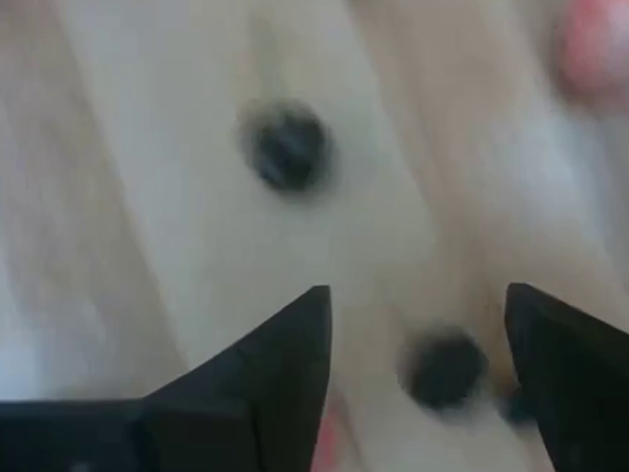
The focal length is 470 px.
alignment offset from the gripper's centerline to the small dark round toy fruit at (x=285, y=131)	36 mm left, 33 mm up
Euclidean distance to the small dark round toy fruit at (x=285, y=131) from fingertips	62 mm
